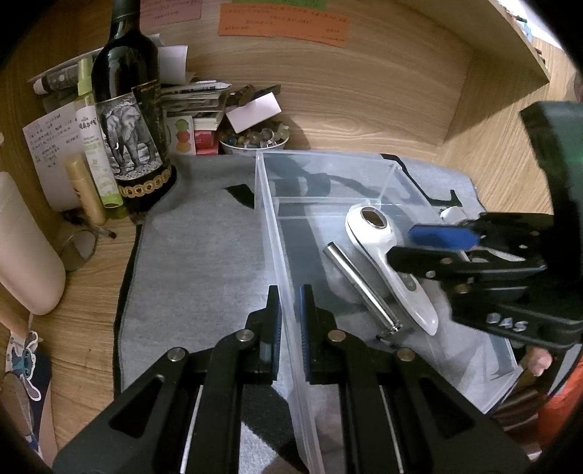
Quick one: depth of pixel x=251, y=334 in centimeters?
Answer:
7.8
Which of pixel x=461, y=201 and pixel x=337, y=244 is the camera farther from?
Answer:
pixel x=461, y=201
Say which is more distant from the camera: pixel x=430, y=369 or pixel x=118, y=309.
Answer:
pixel x=118, y=309
Assess if pixel x=356, y=198 is at a larger distance from the camera than pixel x=399, y=141.
Answer:
No.
Between pixel x=399, y=141 and pixel x=461, y=201, how far is it in centimeters?
Answer:
19.2
